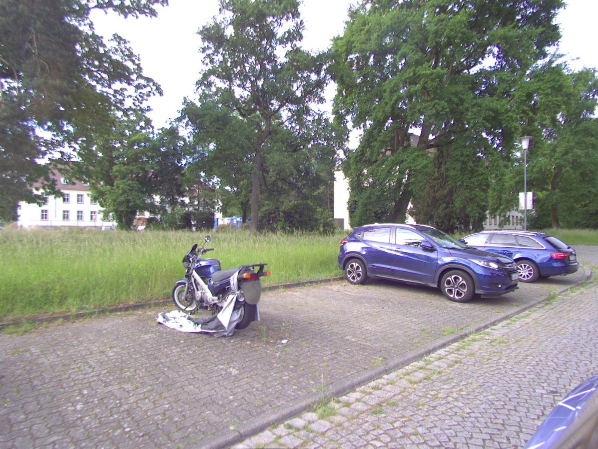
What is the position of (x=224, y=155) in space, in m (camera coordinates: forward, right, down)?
(25.80, -5.30, -4.68)

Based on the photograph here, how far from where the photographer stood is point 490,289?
775cm

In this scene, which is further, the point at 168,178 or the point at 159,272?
the point at 168,178

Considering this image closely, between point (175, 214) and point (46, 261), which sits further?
point (175, 214)

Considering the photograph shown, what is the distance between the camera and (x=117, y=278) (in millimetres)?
6877

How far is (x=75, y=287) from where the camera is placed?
6289 millimetres

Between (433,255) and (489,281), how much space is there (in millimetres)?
1177

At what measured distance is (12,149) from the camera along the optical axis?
16.5 m

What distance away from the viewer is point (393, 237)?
366 inches

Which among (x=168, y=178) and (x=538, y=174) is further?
(x=538, y=174)

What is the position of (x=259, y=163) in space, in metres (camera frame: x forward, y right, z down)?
(26.86, -2.89, -4.27)

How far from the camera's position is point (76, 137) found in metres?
24.1

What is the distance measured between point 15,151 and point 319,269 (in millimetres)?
15960

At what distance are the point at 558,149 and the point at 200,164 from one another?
50.9 meters

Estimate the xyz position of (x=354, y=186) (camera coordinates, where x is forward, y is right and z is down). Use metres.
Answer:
(34.36, 5.04, -3.30)

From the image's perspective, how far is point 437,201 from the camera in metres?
48.5

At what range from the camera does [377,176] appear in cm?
2920

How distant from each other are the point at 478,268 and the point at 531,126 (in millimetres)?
23753

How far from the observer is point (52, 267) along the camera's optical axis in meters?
6.96

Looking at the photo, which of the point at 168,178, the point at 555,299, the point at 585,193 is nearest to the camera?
the point at 555,299

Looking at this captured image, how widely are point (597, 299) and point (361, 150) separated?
90.0 ft

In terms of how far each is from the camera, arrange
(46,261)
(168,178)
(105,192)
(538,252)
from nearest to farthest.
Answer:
1. (46,261)
2. (538,252)
3. (105,192)
4. (168,178)

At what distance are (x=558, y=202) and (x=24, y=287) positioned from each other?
64434 mm
